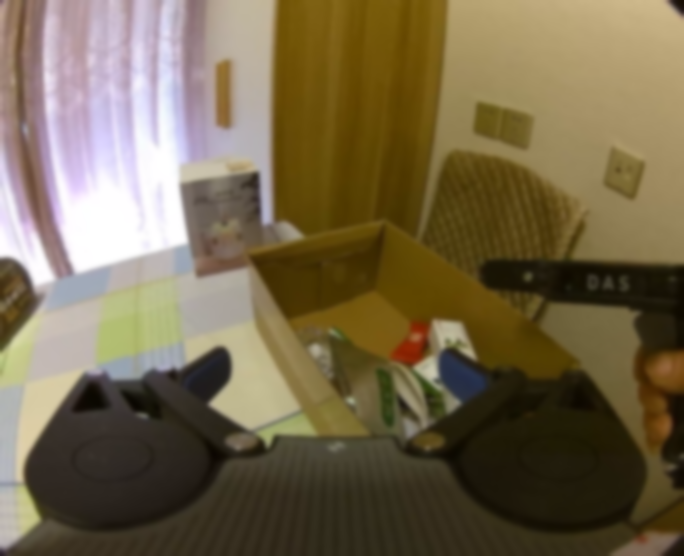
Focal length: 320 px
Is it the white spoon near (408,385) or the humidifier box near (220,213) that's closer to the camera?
the white spoon
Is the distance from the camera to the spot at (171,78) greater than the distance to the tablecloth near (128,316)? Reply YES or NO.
YES
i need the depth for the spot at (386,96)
70.4 centimetres
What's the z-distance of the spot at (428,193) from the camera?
93.6 centimetres
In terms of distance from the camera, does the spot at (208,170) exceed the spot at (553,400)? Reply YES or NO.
YES
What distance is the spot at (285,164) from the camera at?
66.2 centimetres
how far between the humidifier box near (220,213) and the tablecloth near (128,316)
23.1 centimetres
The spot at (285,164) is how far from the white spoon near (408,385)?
53.4 centimetres
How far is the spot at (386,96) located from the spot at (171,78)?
92.5 centimetres
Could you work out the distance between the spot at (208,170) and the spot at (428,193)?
68.2 centimetres
